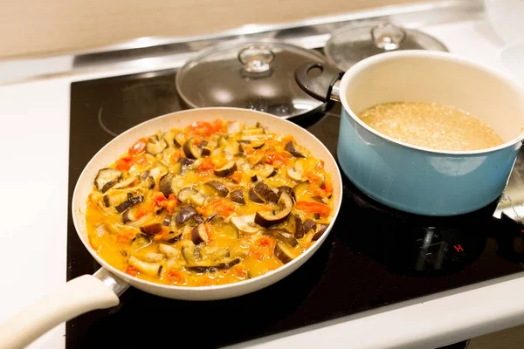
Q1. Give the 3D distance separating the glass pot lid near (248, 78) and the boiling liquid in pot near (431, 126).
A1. approximately 25.6 cm

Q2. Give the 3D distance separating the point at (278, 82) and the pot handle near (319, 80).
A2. approximately 11.8 cm

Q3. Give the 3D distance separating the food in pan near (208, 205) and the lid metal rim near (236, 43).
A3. approximately 33.1 cm

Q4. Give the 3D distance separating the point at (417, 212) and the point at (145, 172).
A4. approximately 30.6 cm

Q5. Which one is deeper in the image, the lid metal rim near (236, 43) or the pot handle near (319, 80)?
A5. the lid metal rim

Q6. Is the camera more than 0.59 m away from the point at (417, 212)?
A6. yes

